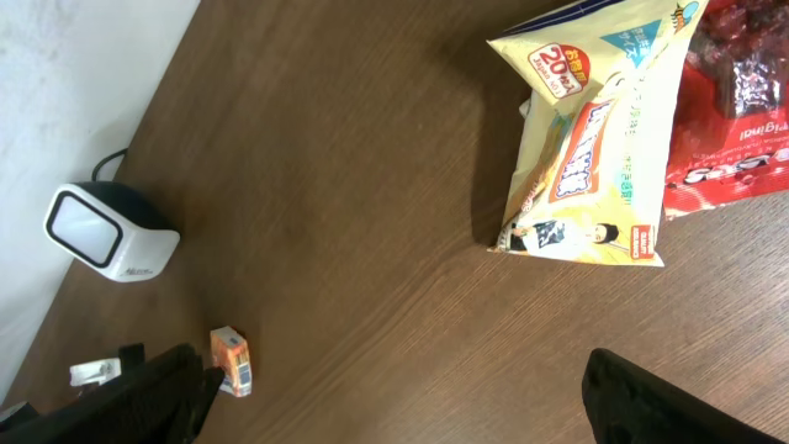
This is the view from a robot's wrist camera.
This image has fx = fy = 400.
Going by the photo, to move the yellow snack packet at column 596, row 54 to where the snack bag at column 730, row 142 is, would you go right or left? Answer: right
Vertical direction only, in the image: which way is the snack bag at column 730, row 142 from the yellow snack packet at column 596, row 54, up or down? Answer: down
